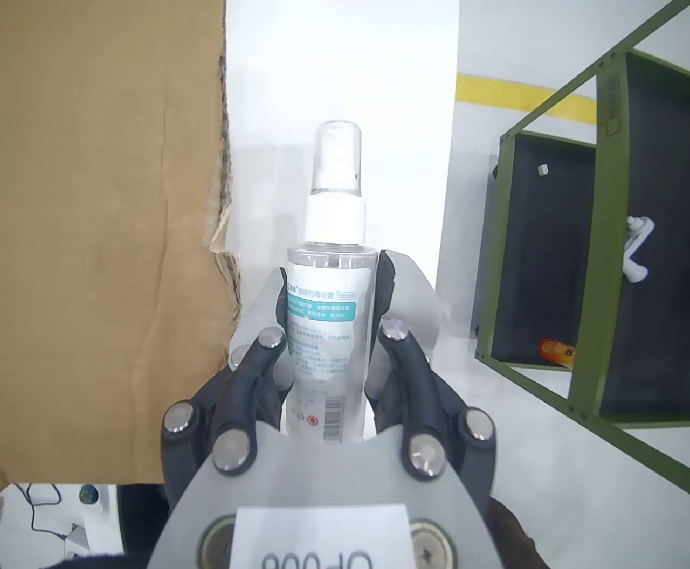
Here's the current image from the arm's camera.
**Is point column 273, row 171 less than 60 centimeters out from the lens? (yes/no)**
yes

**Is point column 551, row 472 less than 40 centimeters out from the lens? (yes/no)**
no

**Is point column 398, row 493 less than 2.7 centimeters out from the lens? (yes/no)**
no

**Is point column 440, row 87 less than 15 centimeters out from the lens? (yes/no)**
no

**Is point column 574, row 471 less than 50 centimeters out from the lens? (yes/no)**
no

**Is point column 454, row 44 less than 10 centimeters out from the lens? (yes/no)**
no

